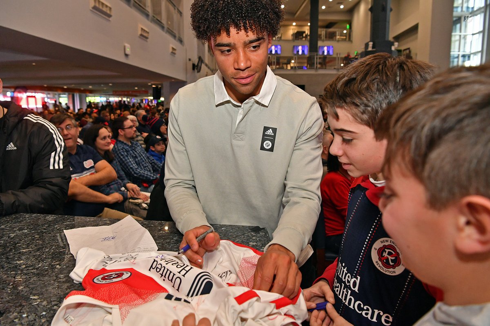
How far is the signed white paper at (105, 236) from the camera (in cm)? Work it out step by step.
Edge pixels: (66, 240), (149, 233)
Real span ≈ 30.1 cm
Span in pixels = √((149 − 66)² + (240 − 233)²) = 83 px
Focal length ≈ 350 px
Depth = focal length × real span / span in pixels = 350 × 30.1 / 83 = 126.9 cm
